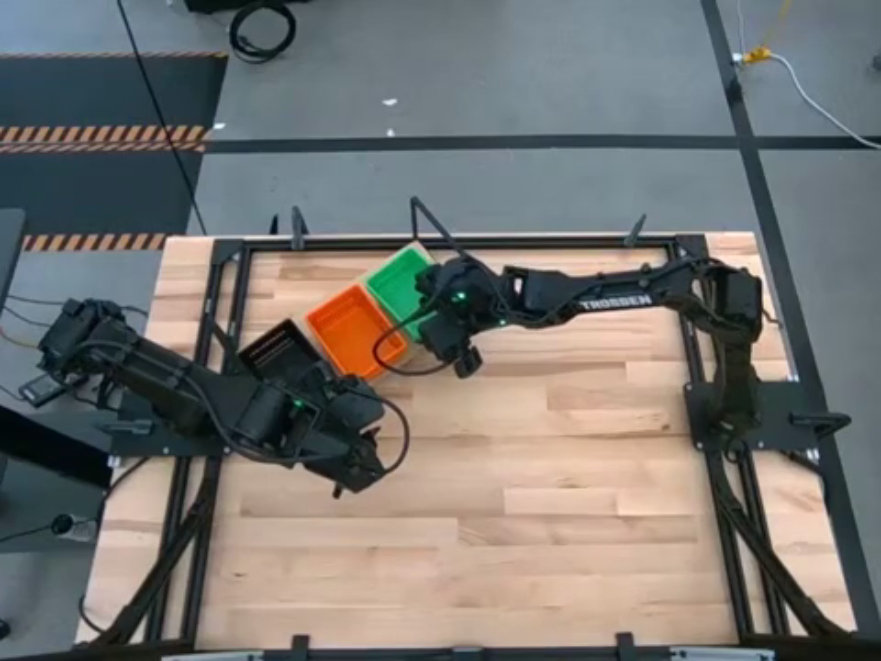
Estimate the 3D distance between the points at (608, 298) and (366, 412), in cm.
34.0
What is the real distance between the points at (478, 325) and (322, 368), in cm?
23.5
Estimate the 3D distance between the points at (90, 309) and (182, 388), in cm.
16.7
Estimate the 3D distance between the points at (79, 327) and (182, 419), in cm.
24.6
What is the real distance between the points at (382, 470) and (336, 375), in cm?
14.5
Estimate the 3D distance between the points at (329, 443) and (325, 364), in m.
0.176
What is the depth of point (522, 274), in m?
0.835
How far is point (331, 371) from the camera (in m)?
0.800
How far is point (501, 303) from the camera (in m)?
0.807
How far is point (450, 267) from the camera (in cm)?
81.9
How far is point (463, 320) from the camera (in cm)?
87.8
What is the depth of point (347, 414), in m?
0.747
